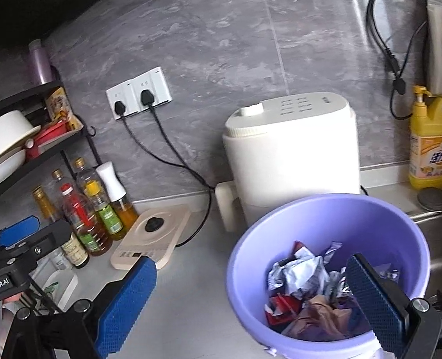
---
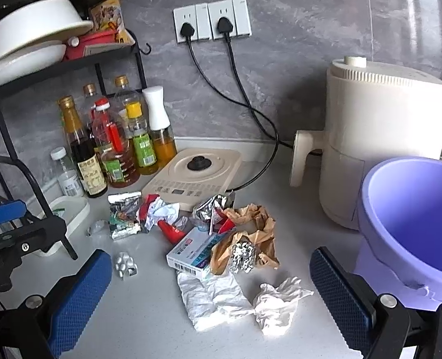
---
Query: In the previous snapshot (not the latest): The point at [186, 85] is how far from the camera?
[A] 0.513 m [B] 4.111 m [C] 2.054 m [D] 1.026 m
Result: A
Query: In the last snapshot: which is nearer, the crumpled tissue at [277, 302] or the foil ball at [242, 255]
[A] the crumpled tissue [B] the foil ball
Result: A
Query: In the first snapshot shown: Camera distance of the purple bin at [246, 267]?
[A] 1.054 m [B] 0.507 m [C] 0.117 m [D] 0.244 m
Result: D
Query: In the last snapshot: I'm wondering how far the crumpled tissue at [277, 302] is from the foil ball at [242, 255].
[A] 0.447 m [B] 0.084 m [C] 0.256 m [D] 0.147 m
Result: B
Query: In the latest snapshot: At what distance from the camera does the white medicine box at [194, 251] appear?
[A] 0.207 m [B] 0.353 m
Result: B
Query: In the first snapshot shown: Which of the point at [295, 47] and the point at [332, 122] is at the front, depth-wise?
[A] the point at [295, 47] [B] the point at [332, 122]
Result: B
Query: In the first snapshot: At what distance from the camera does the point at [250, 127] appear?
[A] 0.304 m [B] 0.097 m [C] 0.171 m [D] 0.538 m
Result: A
